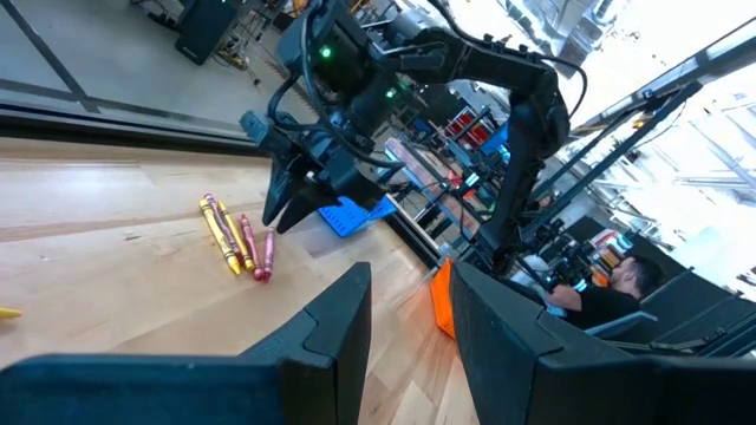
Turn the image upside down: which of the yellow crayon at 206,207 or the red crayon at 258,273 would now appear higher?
The red crayon.
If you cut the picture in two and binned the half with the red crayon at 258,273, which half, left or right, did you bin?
Left.
